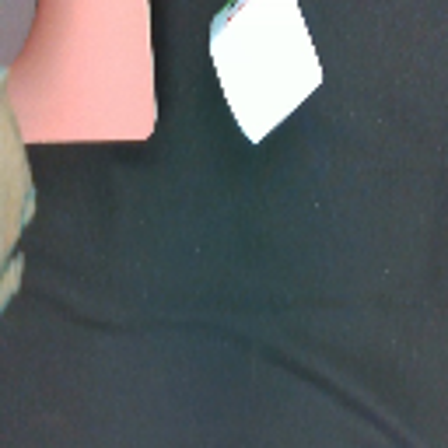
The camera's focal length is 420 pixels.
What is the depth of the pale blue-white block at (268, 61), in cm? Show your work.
True size ~ 4.9 cm
Edges: (221, 79), (310, 46)
Size in the image = sqrt((310 - 221)**2 + (79 - 46)**2) = 95 px
Depth = focal length * true size / size in the image = 420 * 4.9 / 95 = 21.7 cm
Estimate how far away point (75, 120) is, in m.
0.26
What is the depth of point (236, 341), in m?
0.35
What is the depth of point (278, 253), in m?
0.32
